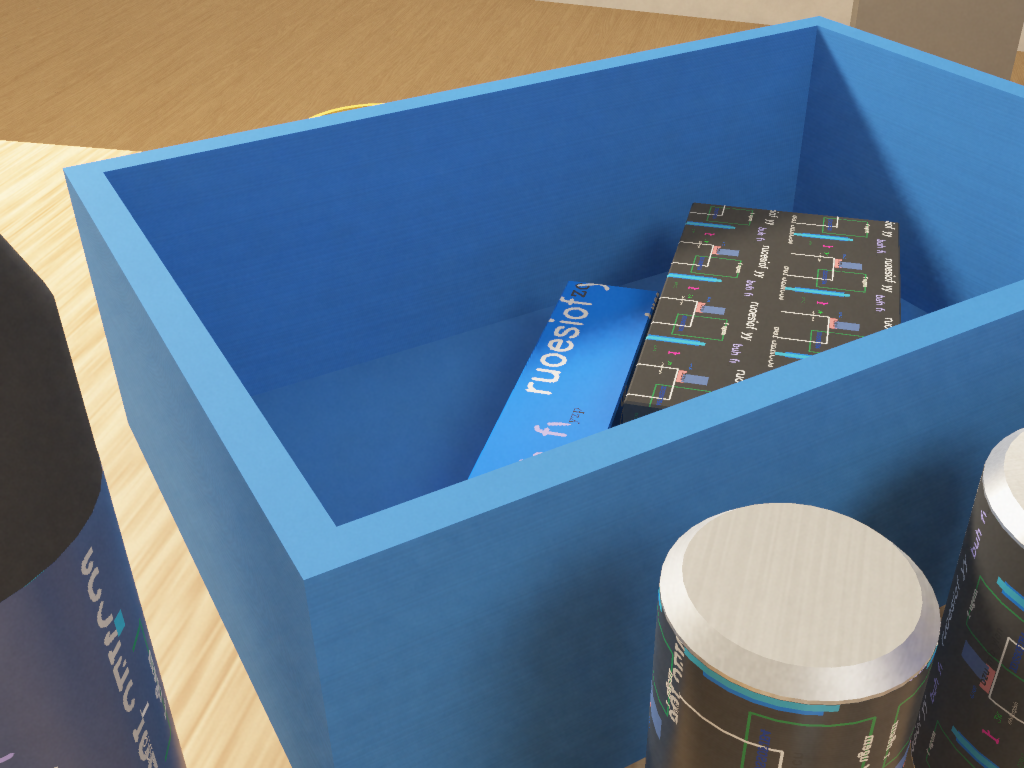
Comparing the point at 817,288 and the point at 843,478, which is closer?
the point at 843,478

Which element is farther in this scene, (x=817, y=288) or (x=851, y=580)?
(x=817, y=288)

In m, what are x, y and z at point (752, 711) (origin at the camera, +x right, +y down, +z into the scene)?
(0.043, 0.059, 0.200)

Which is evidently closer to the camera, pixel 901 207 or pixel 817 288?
pixel 817 288

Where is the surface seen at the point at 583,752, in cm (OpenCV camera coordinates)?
(2.1, 10.7, 32.2)

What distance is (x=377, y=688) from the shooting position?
0.27 m

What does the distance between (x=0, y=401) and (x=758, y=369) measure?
291 millimetres

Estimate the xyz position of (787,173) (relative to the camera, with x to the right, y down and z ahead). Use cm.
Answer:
(14.9, -11.4, 60.4)

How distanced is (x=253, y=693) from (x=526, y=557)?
0.469ft

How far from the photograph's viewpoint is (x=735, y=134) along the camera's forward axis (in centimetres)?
57.2

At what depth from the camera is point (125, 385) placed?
1.487ft

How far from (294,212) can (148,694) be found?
0.27 m

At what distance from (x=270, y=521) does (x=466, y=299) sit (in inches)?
11.63

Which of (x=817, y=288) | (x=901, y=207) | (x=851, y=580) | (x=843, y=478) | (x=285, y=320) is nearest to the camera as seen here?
(x=851, y=580)

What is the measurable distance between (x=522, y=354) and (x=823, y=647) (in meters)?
0.34

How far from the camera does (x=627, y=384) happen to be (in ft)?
1.45

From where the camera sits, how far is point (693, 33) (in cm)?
367.4

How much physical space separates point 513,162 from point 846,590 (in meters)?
0.34

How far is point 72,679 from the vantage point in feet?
0.69

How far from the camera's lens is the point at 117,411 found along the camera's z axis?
50.0cm

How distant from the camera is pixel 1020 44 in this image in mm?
3453

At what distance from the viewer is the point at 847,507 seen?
32.9 cm

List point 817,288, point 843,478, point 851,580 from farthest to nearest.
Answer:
point 817,288 > point 843,478 > point 851,580
